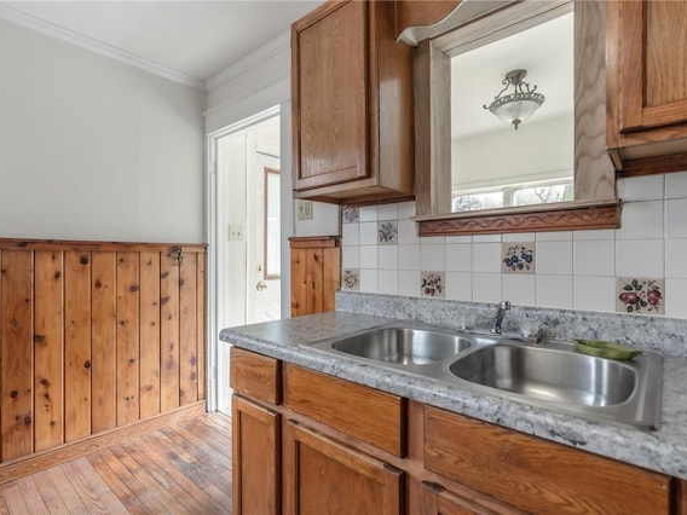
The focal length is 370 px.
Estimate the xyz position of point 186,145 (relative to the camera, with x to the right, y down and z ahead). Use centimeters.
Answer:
(-108, -77, 259)

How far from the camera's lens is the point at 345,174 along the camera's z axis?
138cm

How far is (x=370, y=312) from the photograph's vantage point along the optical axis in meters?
1.64

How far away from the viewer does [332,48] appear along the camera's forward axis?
1.42 meters

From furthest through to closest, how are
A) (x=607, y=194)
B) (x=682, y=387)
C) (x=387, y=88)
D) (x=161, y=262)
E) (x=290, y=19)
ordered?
1. (x=161, y=262)
2. (x=290, y=19)
3. (x=387, y=88)
4. (x=607, y=194)
5. (x=682, y=387)

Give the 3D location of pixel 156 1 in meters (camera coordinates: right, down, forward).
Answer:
(-0.89, -1.22, 1.80)

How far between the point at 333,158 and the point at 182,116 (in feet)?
5.44

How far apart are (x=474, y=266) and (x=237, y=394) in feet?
3.17

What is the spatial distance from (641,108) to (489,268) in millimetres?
663

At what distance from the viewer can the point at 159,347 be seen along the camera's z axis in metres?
2.41

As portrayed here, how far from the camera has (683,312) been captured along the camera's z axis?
3.20 feet

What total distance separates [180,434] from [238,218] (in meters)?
1.48

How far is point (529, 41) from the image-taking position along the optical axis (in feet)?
4.30

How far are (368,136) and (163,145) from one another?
1732mm

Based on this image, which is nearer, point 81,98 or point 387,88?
point 387,88

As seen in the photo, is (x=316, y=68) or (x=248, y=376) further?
(x=316, y=68)

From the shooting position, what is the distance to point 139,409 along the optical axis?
2.31 metres

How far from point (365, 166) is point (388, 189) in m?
0.14

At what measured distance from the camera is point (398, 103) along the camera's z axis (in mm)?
1424

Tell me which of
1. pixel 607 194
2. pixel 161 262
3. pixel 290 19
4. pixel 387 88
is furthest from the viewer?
pixel 161 262

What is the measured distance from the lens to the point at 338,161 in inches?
55.6

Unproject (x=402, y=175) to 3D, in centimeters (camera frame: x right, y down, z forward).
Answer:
(23, -32, 144)

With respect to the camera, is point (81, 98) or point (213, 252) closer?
point (81, 98)
